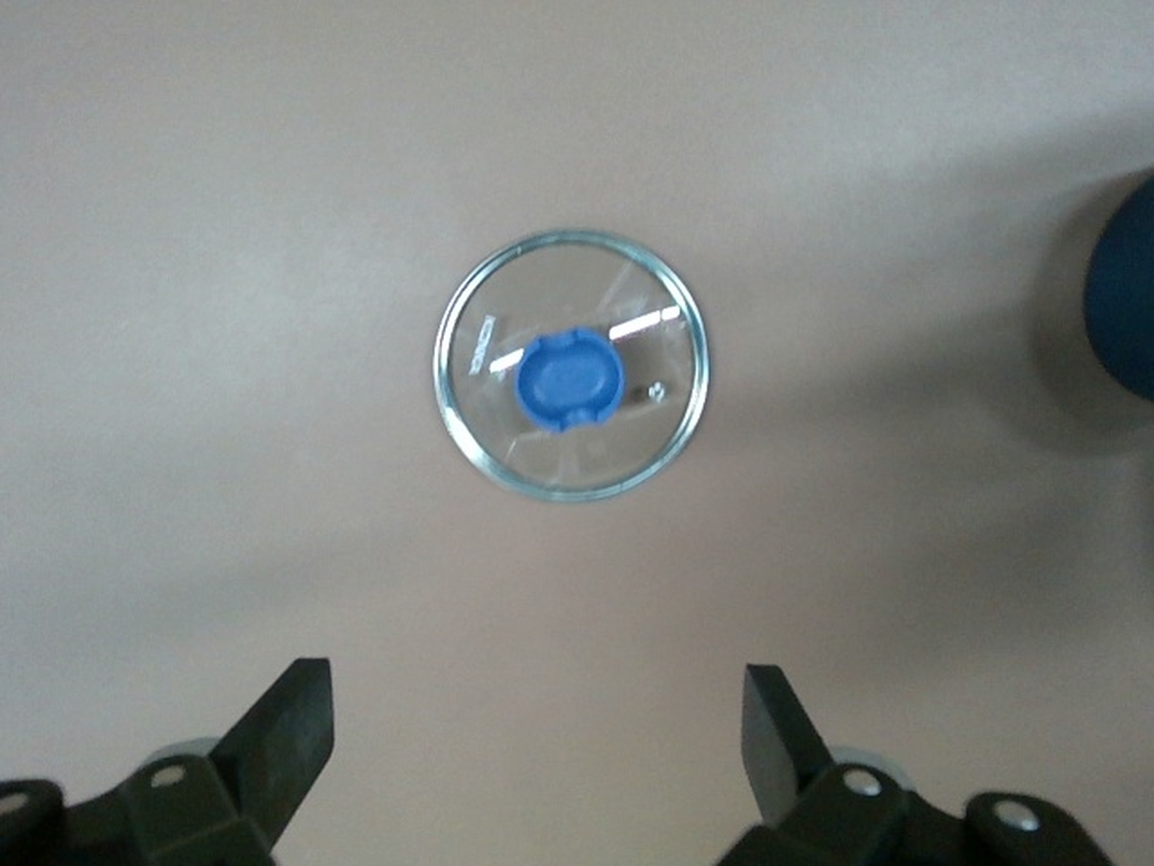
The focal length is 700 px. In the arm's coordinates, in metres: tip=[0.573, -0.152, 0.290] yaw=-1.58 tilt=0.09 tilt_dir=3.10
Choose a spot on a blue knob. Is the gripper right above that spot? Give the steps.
Blue knob: at (570, 370)
Going straight down, the gripper lands at: (568, 453)
Offset right in the picture ~ 0.004 m
Offset up in the picture ~ 0.058 m
Picture right, in the arm's axes = (cos(yaw), sin(yaw)) = (cos(-1.58), sin(-1.58)) = (-0.009, -1.000)
Picture up, in the arm's axes = (-sin(yaw), cos(yaw)) = (1.000, -0.009)
Move = offset right * picture right + offset up * picture up = 0.004 * (-0.009, -1.000) + 0.058 * (1.000, -0.009) = (0.058, -0.005) m
Goal = tip + move = (0.573, -0.152) + (0.058, -0.005) = (0.631, -0.157) m
Length of the move = sqrt(0.058**2 + (-0.005)**2) = 0.058 m
Lined up (within 0.02 m)? 0.058 >= 0.02, so no
